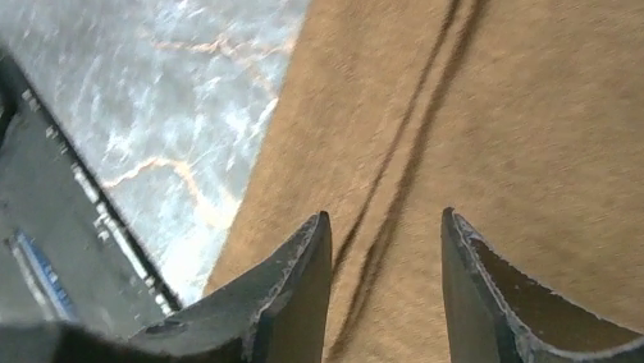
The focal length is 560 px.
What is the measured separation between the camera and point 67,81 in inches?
13.57

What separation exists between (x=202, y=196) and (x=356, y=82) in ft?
0.327

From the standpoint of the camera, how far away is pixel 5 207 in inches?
14.56

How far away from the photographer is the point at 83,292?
1.075ft

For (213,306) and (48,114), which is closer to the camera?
(213,306)

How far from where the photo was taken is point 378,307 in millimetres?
222

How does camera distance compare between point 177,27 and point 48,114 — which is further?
point 48,114

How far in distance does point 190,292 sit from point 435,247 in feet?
0.439

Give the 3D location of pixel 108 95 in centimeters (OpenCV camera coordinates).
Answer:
(-11.7, -4.8, 32.2)

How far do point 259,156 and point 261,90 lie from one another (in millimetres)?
31

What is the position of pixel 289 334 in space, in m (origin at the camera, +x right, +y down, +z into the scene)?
(-0.005, 0.023, 0.087)

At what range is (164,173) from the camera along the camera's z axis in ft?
0.967

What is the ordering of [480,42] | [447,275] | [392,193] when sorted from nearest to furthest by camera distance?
[447,275]
[480,42]
[392,193]

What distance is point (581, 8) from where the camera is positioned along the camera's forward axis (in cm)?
17.8

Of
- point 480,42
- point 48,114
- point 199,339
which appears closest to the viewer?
point 199,339

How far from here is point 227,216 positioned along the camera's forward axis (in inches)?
10.59

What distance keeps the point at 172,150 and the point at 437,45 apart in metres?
0.150

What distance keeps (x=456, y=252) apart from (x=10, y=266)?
332mm

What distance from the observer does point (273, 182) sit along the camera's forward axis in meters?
0.254

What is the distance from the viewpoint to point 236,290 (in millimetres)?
96

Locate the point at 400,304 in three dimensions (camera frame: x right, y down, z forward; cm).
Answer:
(3.1, 4.8, 21.6)

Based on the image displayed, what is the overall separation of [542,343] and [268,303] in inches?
1.68

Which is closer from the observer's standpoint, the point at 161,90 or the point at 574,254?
the point at 574,254
